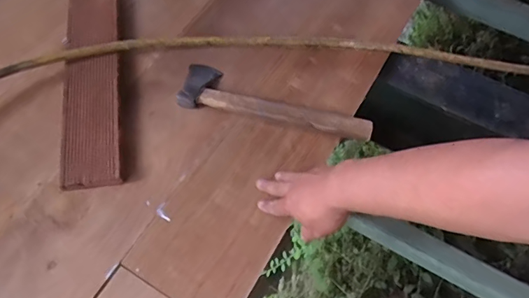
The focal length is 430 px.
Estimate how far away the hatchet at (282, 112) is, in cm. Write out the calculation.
Edge pixels: (179, 90), (373, 126)
Physical size ≈ 32.1 cm
Apparent size = √((373 − 179)² + (126 − 90)²) = 197 px
Depth = focal length × physical size ÷ apparent size = 430 × 32.1 ÷ 197 = 70.1 cm
